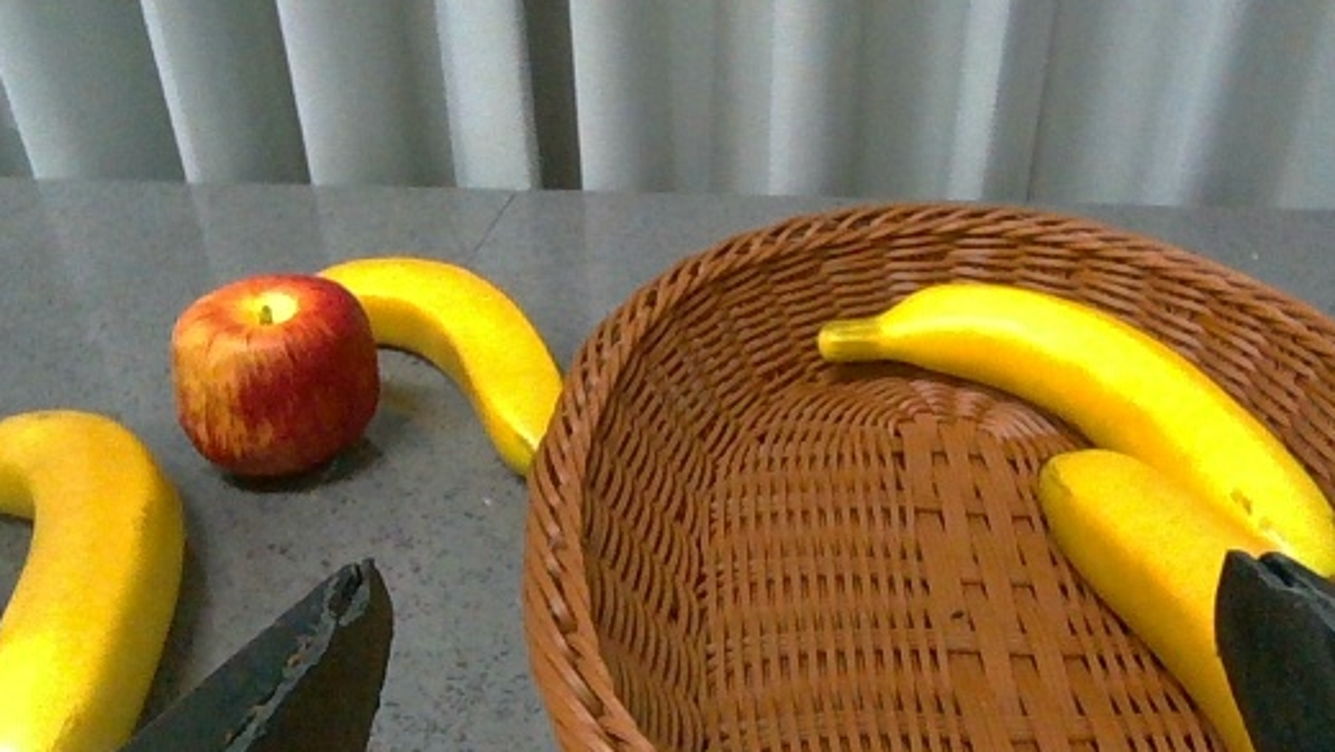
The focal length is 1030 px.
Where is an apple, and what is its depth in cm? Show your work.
Pixel: (273, 355)
Edges: (264, 275), (287, 476)
Apparent span = sqrt((287 - 264)^2 + (476 - 275)^2) = 202 px
True span ≈ 7.5 cm
Depth = focal length * true span / apparent span = 1030 * 7.5 / 202 = 38.2 cm
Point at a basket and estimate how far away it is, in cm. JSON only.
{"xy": [845, 701], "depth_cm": 27.5}
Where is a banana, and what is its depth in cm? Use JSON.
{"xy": [57, 694], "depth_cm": 24.5}
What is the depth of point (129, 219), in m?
0.604
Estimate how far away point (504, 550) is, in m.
0.343
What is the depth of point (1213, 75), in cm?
59.6
